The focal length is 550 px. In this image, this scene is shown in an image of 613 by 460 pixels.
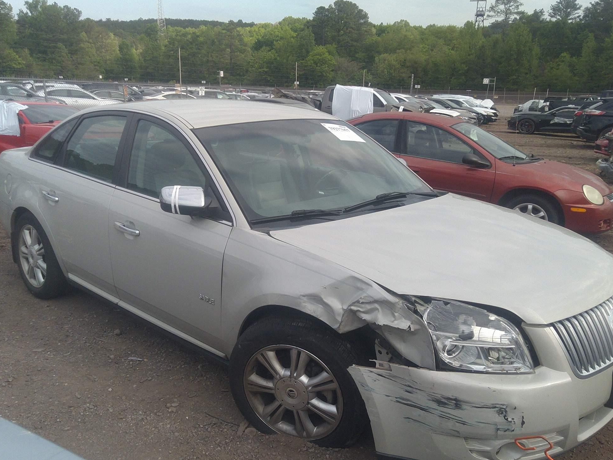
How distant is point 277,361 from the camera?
9.03 feet

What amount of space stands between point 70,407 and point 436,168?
17.9 feet

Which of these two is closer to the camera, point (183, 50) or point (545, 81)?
point (183, 50)

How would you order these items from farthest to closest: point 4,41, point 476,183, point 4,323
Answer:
point 4,41, point 476,183, point 4,323

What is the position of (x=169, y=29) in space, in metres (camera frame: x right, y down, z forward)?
(-19.13, -27.89, 76.91)

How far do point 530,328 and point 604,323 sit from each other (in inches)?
20.5

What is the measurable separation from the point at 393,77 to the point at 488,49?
1750 cm

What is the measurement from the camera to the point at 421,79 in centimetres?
7573

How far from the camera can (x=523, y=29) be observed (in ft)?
259

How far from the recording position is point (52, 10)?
67306 mm

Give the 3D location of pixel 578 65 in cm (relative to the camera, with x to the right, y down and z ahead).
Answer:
(3701, -2239, 7577)

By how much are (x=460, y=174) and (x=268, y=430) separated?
5123 millimetres

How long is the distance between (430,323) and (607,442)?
57.5 inches

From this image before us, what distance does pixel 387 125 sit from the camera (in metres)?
7.77

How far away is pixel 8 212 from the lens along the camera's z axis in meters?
4.79

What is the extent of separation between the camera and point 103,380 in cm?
352

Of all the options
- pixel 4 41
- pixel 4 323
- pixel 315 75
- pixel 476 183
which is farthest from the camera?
pixel 315 75

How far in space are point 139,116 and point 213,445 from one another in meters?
2.21

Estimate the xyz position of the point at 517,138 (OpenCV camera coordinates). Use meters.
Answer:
(9.03, -3.92, 23.79)

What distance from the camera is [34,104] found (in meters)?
10.5

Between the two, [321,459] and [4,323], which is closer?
[321,459]

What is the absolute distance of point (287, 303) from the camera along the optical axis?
2636mm
